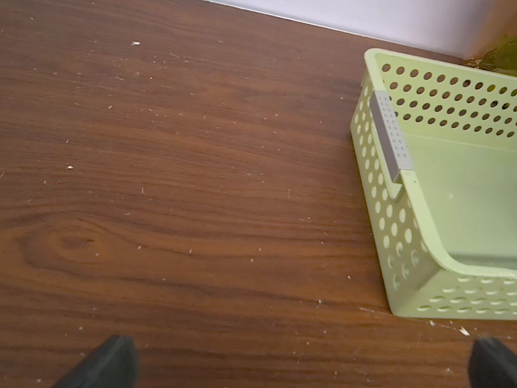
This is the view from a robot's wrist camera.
**Question:** What advance is still needed to bring the fingertips level with the light green perforated plastic basket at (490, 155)? Answer in a sentence.
**Answer:** The fingertips would come level with the light green perforated plastic basket after a forward move of 11.1 inches.

**Question:** Need the left-right offset of the light green perforated plastic basket wrt the fingertips. Answer in a sentence.
**Answer:** The lateral shift required before the jaws line up with the light green perforated plastic basket is 8.5 inches to the right.

